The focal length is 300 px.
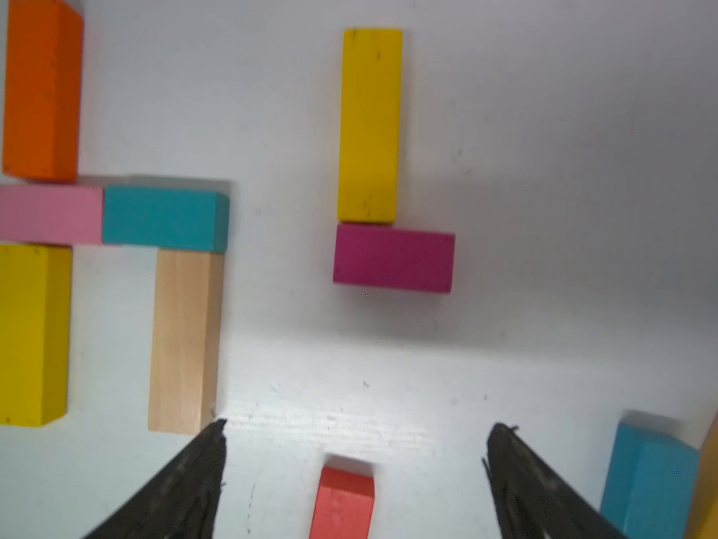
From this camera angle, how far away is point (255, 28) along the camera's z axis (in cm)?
16.4

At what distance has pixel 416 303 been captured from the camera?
0.17 m

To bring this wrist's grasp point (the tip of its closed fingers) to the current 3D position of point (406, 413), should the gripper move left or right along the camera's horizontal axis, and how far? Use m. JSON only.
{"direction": "right", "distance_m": 0.025}

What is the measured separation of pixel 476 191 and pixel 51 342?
0.807ft

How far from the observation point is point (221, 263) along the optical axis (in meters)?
0.17

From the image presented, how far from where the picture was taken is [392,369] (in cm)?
16.7

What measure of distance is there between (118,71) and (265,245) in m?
0.12

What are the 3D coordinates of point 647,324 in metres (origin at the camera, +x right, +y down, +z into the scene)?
(0.153, 0.027, 0.166)

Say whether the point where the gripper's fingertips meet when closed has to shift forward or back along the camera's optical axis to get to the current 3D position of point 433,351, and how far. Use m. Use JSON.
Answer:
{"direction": "forward", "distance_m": 0.073}

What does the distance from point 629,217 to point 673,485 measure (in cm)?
12.4

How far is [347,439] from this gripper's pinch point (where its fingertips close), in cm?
8.2

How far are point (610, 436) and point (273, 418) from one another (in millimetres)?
182

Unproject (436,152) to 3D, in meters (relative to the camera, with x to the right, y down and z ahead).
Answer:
(0.042, -0.060, 0.167)

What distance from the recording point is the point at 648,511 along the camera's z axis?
0.496ft

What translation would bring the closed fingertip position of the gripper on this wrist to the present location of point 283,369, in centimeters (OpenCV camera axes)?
(-4.4, 0.2, 7.3)

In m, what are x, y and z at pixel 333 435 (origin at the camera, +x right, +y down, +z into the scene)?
(-0.014, 0.086, 0.168)

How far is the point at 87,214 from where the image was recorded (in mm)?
154

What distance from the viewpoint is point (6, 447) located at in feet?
0.55

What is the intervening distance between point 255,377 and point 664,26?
11.13 inches

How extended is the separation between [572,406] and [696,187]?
127 mm

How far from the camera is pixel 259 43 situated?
0.539 feet

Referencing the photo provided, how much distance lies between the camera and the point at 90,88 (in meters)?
0.17
